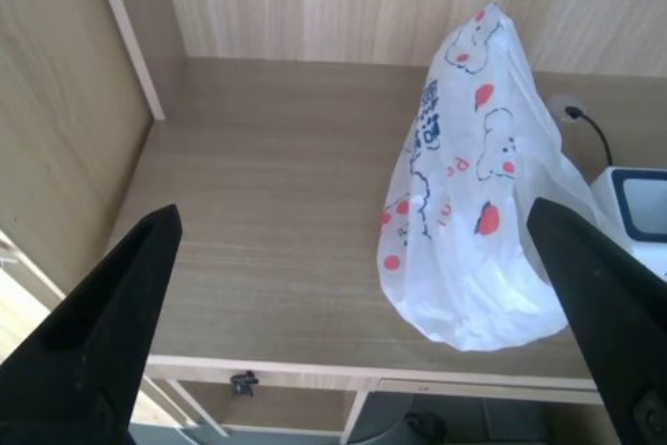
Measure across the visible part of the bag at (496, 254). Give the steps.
True size ≈ 27.4 cm
Endpoints: (420, 101), (538, 338)
Size in pixels = √((538 - 420)² + (338 - 101)²) = 265 px
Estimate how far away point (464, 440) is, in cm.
105.7
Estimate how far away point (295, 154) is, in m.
0.59
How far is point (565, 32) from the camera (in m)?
0.63
